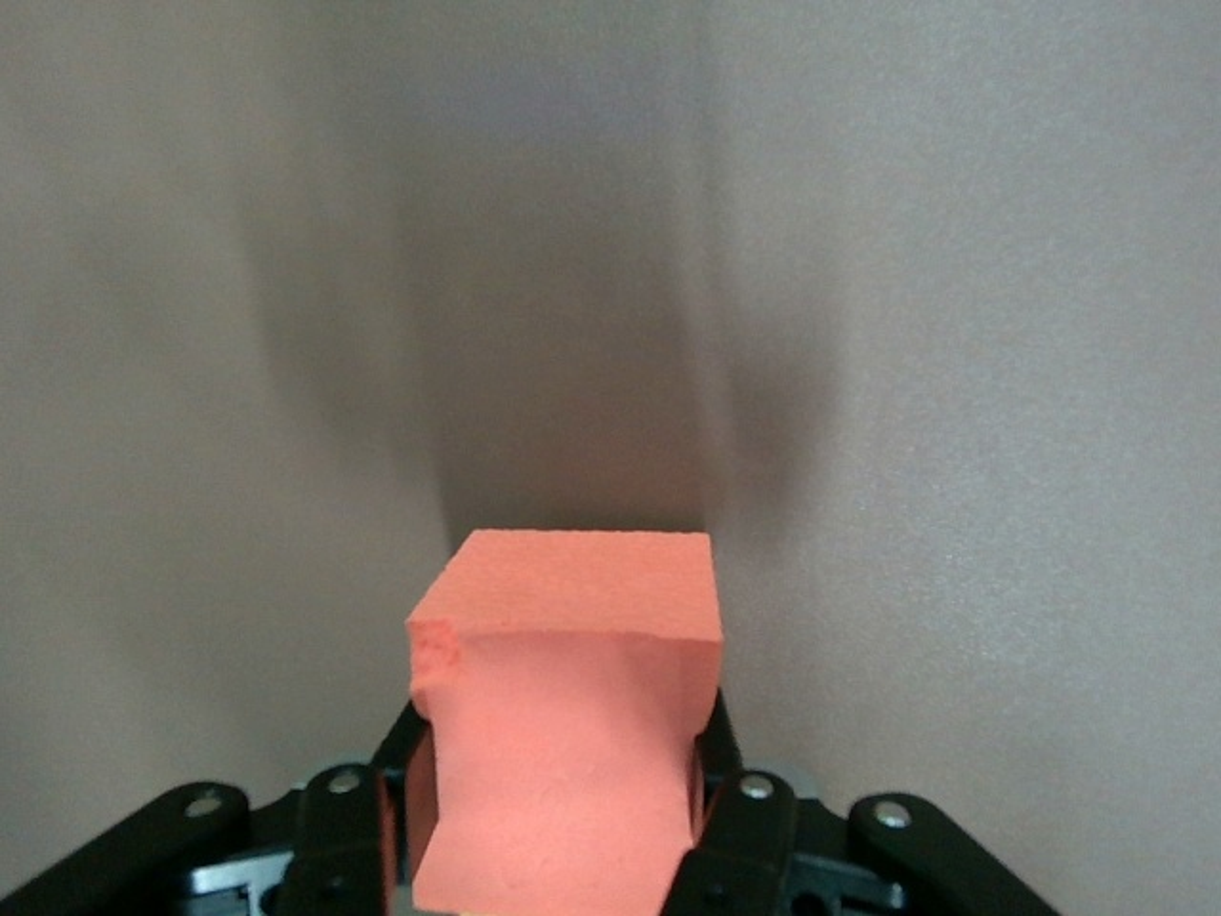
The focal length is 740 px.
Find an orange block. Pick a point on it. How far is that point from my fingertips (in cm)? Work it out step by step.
Where the fingertips would meet: at (570, 745), depth ≈ 16.4 cm
Orange block: at (565, 647), depth ≈ 13.3 cm
Forward = object depth − fingertip depth = 13.3 − 16.4 = -3.1 cm
Right of the fingertips ≈ 0.1 cm
Down from the fingertips ≈ -3.0 cm
Distance = √(forward² + right² + down²) = √((-3.1)² + 0.1² + (-3.0)²) = 4.3 cm
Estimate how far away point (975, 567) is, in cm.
17.7
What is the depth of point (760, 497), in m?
0.183
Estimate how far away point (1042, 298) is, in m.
0.158
